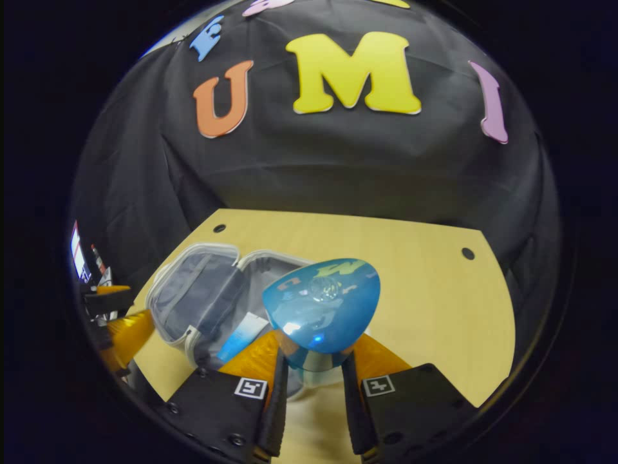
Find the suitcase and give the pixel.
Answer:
(190, 299)

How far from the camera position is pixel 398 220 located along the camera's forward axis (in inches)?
26.15

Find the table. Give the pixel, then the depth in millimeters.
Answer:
[416, 283], 427 millimeters

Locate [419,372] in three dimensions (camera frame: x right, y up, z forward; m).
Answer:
(0.050, -0.070, 0.064)

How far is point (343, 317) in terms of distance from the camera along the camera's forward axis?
0.068m

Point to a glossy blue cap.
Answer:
[322, 312]

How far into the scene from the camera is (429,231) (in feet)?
1.958

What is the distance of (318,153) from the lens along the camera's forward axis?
1.994 ft

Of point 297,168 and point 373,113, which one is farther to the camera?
point 297,168

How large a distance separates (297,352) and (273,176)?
692mm

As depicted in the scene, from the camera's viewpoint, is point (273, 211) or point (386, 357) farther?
point (273, 211)

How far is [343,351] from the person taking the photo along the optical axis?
66 millimetres

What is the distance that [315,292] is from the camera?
7.7 cm

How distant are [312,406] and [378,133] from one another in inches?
28.16

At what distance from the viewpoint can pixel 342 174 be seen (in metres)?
0.630

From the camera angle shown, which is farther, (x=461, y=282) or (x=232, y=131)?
(x=232, y=131)

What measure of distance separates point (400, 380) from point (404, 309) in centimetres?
36.4

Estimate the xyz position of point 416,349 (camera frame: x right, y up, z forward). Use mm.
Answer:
(198, -236, 290)

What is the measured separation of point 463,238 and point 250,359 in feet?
2.307

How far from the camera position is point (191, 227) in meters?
1.055
